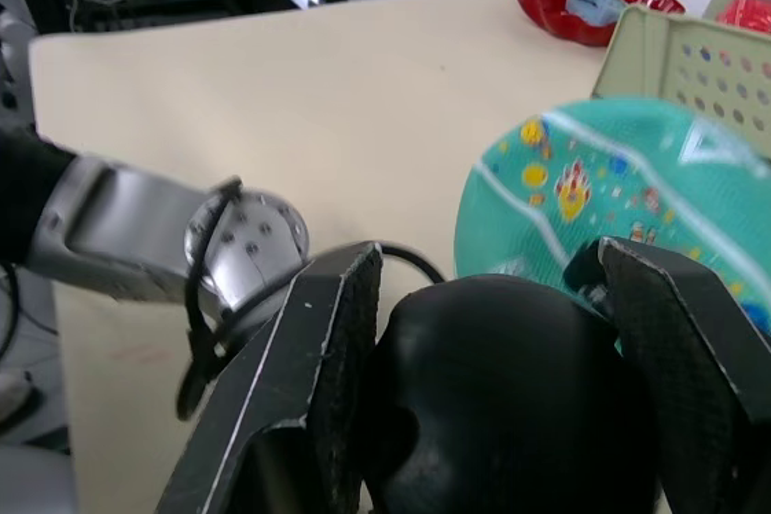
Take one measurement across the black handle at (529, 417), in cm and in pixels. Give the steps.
Physical span: about 4.1 cm
Edges: (360, 417), (652, 417)
Span in the image = 652 - 360 = 292 px
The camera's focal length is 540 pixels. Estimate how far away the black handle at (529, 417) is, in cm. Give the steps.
Depth = focal length * physical span / span in the image = 540 * 4.1 / 292 = 7.6 cm
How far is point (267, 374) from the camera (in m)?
0.061
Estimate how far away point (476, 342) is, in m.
0.076
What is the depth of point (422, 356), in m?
0.075
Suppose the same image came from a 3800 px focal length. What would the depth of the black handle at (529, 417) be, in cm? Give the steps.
Depth = focal length * physical span / span in the image = 3800 * 4.1 / 292 = 53.4 cm
